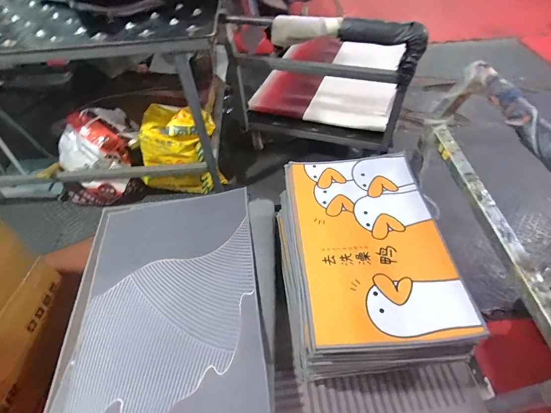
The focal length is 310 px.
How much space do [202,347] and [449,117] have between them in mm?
1068

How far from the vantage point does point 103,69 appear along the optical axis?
1.885 metres

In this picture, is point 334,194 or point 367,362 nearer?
point 367,362

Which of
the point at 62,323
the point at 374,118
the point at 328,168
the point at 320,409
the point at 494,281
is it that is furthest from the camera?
the point at 374,118

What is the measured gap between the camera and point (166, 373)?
914mm

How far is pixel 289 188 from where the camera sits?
1.017 meters

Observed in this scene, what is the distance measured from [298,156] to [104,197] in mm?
1189

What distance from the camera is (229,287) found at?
1.038 meters

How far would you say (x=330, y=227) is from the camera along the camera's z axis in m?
0.908

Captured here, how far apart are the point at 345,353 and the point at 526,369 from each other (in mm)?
825

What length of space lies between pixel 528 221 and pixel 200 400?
67.35 inches

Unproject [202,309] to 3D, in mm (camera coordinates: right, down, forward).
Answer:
(-237, 333, 1017)

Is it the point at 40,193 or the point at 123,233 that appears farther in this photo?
the point at 40,193

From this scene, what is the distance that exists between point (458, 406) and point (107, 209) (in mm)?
1418

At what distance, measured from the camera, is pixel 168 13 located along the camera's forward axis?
1.293m

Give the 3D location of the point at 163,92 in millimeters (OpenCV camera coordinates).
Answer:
(-734, -747, 2059)

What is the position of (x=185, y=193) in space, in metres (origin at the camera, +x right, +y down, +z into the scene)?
(-0.520, -0.073, 1.811)

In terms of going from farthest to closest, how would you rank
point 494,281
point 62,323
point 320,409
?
point 494,281 > point 62,323 > point 320,409

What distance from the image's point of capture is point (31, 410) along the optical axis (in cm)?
107.6

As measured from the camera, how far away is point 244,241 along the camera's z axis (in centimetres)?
113.0

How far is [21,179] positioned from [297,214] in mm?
1633

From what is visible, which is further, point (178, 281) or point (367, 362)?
point (178, 281)

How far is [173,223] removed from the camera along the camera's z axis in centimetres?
127.6
